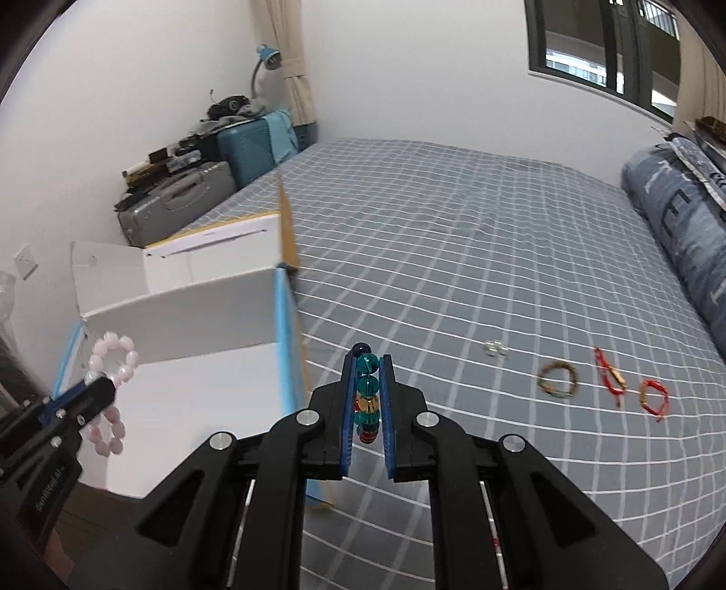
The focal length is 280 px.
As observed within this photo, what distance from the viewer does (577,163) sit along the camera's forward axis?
797mm

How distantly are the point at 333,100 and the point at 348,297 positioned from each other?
3.634ft

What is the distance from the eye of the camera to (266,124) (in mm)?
950

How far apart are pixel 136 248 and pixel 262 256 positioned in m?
0.288

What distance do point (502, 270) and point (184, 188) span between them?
38.47 inches

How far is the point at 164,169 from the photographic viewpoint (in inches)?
29.06

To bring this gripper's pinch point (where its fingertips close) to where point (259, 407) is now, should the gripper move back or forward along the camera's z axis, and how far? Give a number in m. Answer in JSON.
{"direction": "forward", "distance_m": 0.160}

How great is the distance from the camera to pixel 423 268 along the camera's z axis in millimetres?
489

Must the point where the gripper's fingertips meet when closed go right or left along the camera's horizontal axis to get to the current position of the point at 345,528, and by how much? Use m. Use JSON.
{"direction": "left", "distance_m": 0.025}

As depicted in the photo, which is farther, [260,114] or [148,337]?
[260,114]

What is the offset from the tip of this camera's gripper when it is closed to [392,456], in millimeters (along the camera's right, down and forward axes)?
(5, 6, -64)

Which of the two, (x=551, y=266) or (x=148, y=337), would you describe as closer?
(x=148, y=337)

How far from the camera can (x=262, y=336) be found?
0.348 metres

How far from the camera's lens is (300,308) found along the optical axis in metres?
0.415

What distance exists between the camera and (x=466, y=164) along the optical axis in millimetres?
892

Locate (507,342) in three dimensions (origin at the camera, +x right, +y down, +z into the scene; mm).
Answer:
(187, 64, 347)

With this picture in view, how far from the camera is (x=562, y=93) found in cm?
65.2

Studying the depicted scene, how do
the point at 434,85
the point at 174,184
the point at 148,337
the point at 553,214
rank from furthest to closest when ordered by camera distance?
the point at 434,85, the point at 174,184, the point at 553,214, the point at 148,337

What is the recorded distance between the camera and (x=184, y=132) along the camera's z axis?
826 millimetres

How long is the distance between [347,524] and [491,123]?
1226 mm

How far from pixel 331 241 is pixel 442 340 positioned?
0.332m

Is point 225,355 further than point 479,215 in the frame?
No

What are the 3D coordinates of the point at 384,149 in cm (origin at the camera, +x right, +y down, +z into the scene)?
(5.6, -58.8, 101.6)

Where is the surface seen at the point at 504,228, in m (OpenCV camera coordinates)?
(0.320, -0.159, 0.604)

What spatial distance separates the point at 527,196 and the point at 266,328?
0.815 meters

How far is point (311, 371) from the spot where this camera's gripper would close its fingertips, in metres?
0.221

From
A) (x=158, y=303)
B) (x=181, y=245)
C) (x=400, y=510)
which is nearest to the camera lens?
(x=400, y=510)
